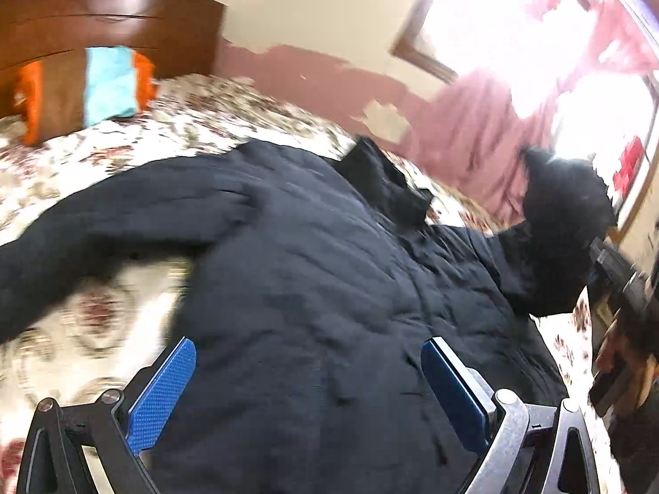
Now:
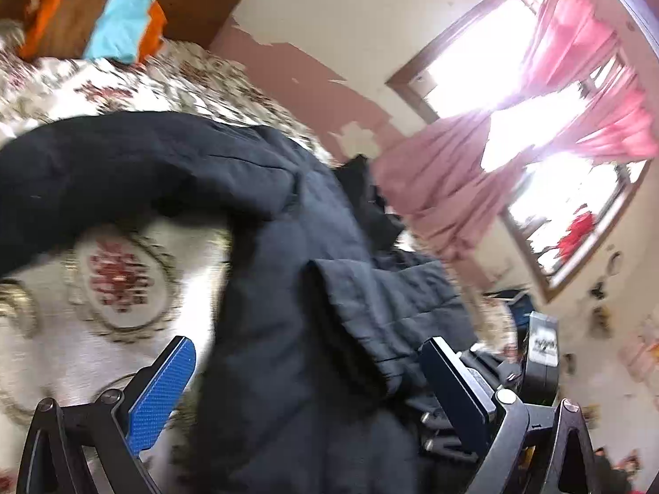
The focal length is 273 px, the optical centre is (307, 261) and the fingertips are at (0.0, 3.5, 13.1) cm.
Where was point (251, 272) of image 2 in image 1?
[194, 292]
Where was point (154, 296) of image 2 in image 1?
[126, 322]
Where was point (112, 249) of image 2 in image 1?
[93, 294]
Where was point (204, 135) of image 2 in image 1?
[152, 186]
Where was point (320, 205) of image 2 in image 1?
[301, 205]
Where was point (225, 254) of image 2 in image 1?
[180, 281]
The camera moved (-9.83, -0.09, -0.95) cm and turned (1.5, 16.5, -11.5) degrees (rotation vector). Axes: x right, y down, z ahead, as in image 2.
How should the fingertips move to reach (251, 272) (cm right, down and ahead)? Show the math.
Same point in image 1: (194, 292)
Lens distortion: small
Corrected for the turn = (194, 292) rotated by (-1.5, -16.5, 11.5) degrees = (80, 269)
Parallax in x = 80 - 251 = -171 px
Pixels from centre = 80 - 307 = -227 px
Depth = (focal length * move right - pixels from centre * move ahead) / parallax = (273 * (-9.83) - (-227) * (-0.95)) / (-171) = (-2683.59 - 215.65) / (-171) = -2899.24 / (-171) = 17.0 cm
Right of the camera = (x - centre x) * depth / focal length = (251 - 307) * 17.0 / 273 = -3.5 cm
Down from the camera = (y - centre y) * depth / focal length = (272 - 261) * 17.0 / 273 = 0.7 cm
From the fingertips = (right, down, depth) - fingertips = (-3.5, 0.7, 17.0) - (0.0, 3.5, 13.1) = (-3.5, -2.8, 3.9) cm
Between the fingers? no
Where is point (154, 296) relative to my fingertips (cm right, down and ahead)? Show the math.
Same point in image 1: (126, 322)
Lens distortion: too large to triangulate
Depth: about 12.0 cm
Right of the camera: about -7.6 cm
Down from the camera: about 1.7 cm
From the fingertips = (right, down, depth) - fingertips = (-7.6, 1.7, 12.0) - (0.0, 3.5, 13.1) = (-7.6, -1.8, -1.1) cm
Between the fingers? no
